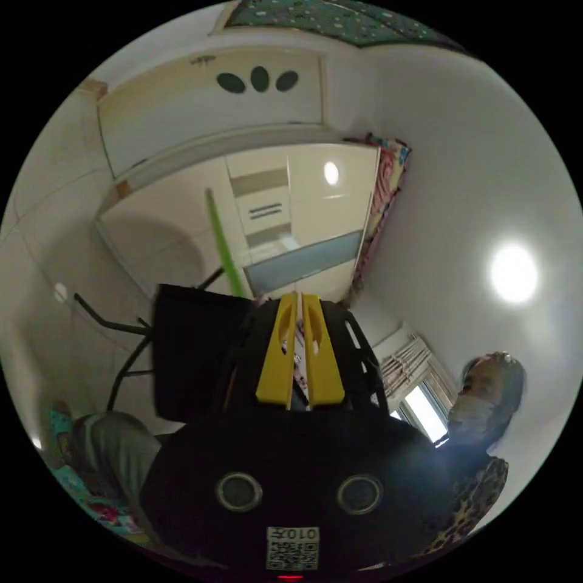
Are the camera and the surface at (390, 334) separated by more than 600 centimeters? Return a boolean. False
